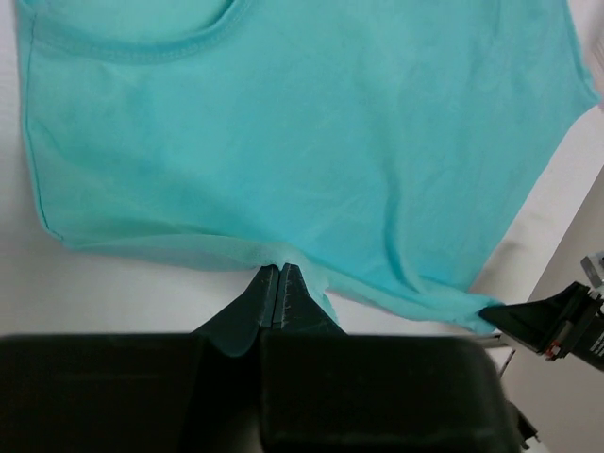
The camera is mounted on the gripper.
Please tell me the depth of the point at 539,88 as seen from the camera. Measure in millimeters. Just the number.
448
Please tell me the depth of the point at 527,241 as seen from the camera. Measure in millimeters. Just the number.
615
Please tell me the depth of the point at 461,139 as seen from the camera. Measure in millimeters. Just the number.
401
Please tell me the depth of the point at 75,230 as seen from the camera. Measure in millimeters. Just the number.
227
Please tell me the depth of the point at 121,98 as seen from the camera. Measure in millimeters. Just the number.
213
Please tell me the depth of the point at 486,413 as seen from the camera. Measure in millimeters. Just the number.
30
